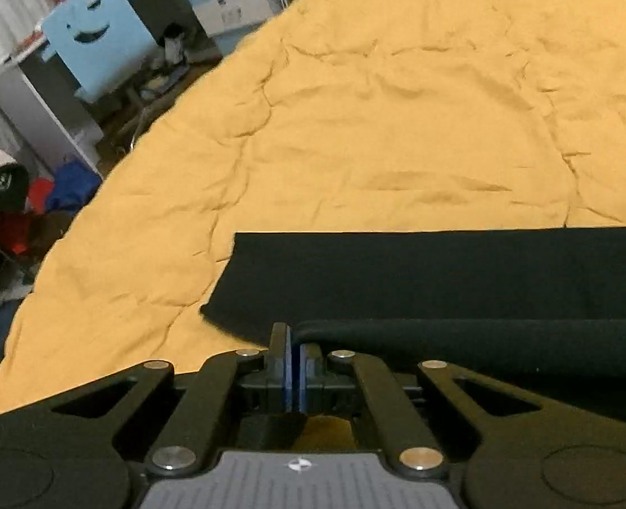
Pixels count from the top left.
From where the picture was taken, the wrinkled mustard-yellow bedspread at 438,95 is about 44.7 cm away.
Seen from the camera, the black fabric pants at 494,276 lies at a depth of 28.3 cm.
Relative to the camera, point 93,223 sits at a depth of 43.6 cm.
